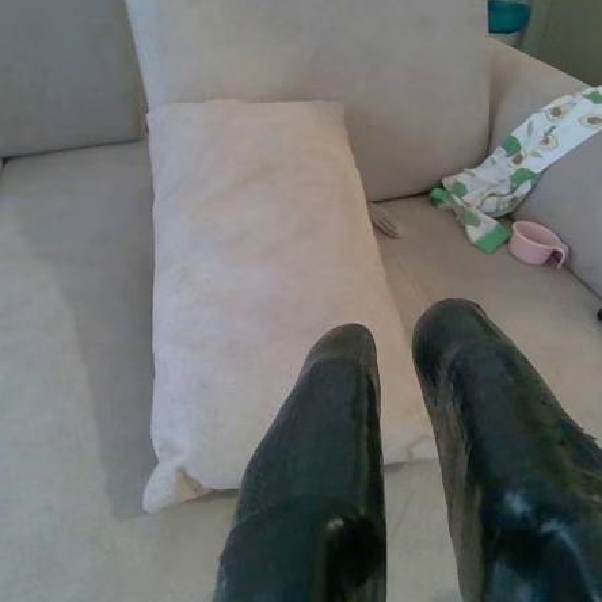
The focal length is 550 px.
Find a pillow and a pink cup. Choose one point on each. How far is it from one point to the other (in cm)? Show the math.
Pillow: at (376, 31), depth ≈ 86.6 cm
Pink cup: at (536, 243), depth ≈ 85.3 cm
Gap across the image ≈ 41.8 cm
Depth gap = 86.6 - 85.3 = 1.3 cm
Total distance = √(gap across the image² + depth gap²) = √(41.8² + 1.3²) = 41.8 cm
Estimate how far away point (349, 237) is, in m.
0.64
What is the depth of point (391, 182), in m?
0.96
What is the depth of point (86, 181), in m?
1.00
